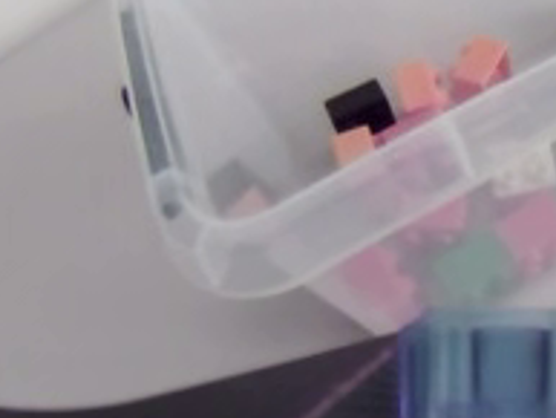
How far is the point at column 116, row 269 from where the picture was taken?
A: 389.3 cm B: 181.0 cm C: 84.2 cm D: 39.1 cm
=> D
Say how far the point at column 473, row 252 is from the point at column 116, row 269.
A: 13.2 cm B: 23.9 cm
=> B
More than 17 cm between the camera and the point at column 367, row 1?
A: No B: Yes
=> B
What's the camera's distance to the point at column 473, row 252?
A: 5.7 cm B: 22.4 cm C: 11.3 cm D: 2.9 cm
=> B
Is it the point at column 41, row 278 or the point at column 436, row 56 that's closer to the camera?
A: the point at column 436, row 56 B: the point at column 41, row 278
=> A
how far away is the point at column 79, row 148 from the camera in this shot
A: 25.2 cm B: 46.0 cm
=> B
Quick sanity check: the point at column 424, row 4 more than 70 cm out from the camera?
A: No B: Yes
=> A
